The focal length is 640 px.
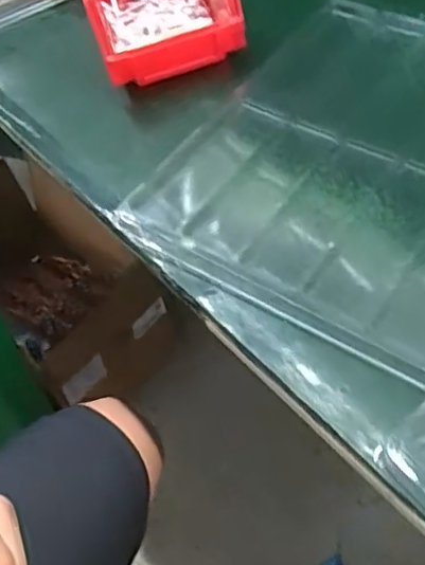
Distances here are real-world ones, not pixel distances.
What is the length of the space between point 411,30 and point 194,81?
172 mm

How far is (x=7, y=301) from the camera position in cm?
120.4

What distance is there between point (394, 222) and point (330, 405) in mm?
119

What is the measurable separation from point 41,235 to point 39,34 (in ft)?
2.344

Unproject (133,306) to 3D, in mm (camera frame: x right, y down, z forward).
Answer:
(-127, 39, 1031)

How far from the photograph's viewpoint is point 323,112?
1.467 ft

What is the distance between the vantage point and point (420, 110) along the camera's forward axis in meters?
0.438

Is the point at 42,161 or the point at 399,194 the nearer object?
the point at 399,194

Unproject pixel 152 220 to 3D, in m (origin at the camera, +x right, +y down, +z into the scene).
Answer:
(-0.037, -0.038, 0.394)

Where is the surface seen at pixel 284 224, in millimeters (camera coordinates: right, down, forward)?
(44, -35, 385)

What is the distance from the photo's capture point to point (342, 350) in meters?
0.335

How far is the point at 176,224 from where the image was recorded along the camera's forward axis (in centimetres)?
39.0

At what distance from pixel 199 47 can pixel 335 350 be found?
0.854 feet

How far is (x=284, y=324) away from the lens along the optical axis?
1.147 ft

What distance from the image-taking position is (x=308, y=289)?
1.170 ft

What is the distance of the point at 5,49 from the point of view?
564 millimetres

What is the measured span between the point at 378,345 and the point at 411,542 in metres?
0.762

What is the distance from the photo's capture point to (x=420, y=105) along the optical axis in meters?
0.440

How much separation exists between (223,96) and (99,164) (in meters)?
0.103
